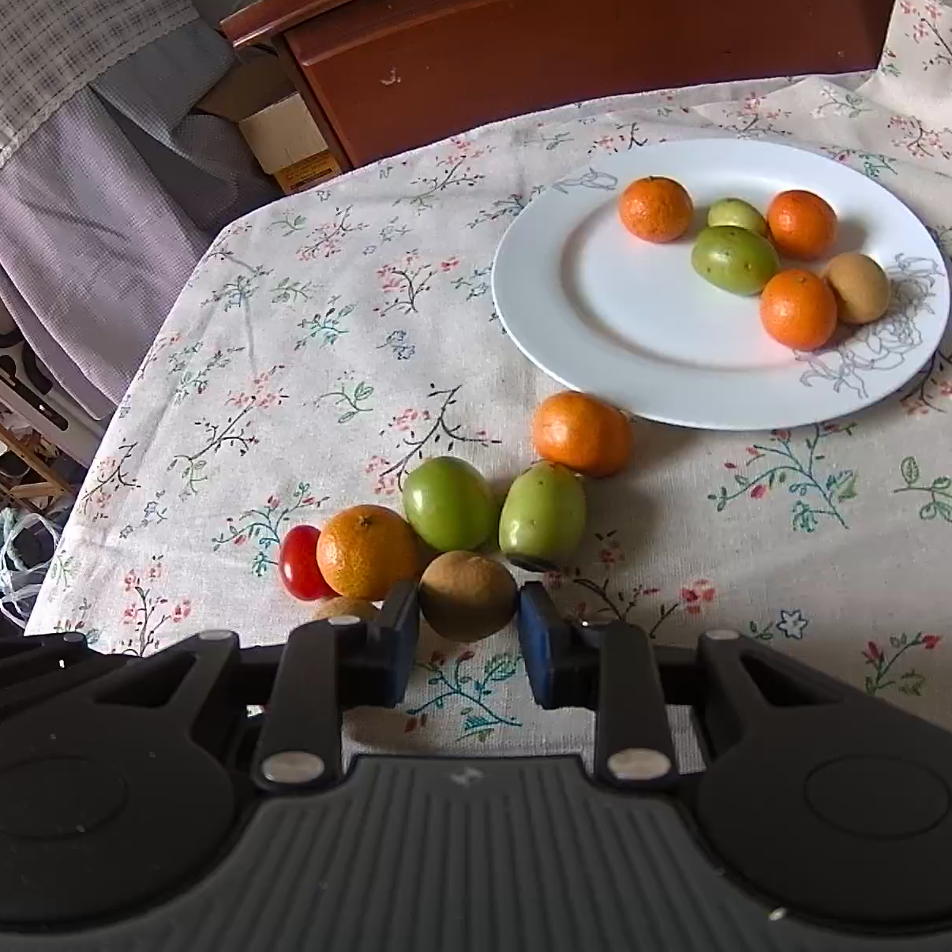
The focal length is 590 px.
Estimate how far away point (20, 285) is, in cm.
51.5
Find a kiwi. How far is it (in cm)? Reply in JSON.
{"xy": [466, 590], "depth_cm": 14.0}
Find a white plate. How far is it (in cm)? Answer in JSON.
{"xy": [615, 312], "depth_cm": 23.2}
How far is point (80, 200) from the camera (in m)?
0.479
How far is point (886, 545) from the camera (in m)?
0.145
